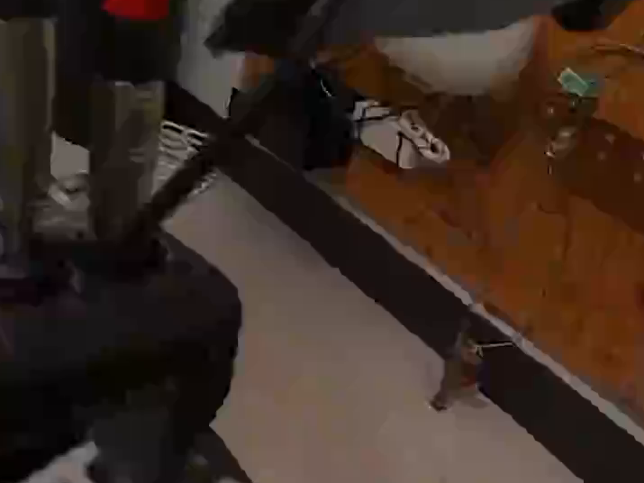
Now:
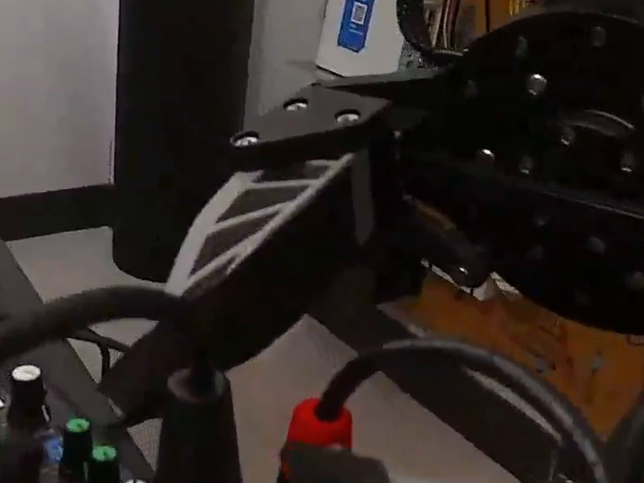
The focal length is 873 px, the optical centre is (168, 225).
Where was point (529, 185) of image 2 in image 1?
out of view
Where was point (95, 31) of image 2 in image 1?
out of view
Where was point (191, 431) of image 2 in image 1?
out of view
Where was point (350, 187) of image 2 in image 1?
out of view
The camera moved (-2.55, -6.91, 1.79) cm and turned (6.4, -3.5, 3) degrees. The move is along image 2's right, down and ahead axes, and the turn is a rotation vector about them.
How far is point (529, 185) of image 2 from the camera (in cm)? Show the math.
Match in image 1: out of view, so can't triangulate
Estimated depth ~ 19.1 cm
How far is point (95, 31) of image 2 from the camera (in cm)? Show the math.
Match in image 1: out of view, so can't triangulate
Estimated depth ~ 192.4 cm
